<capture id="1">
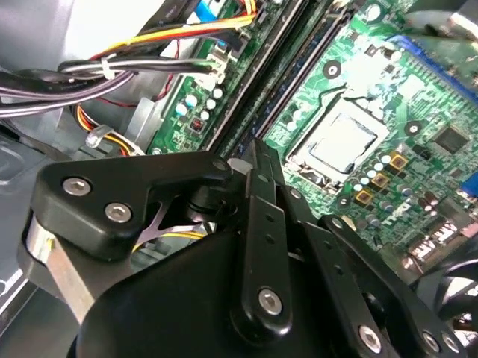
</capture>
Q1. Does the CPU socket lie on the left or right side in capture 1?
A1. right

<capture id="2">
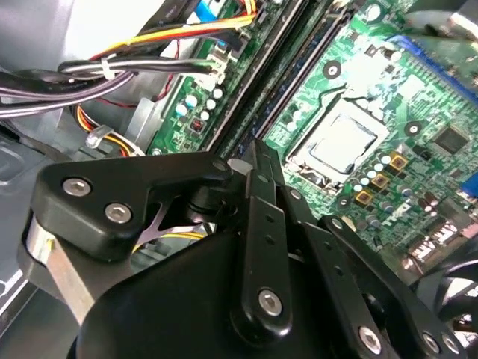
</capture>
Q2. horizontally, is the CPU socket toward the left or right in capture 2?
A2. right

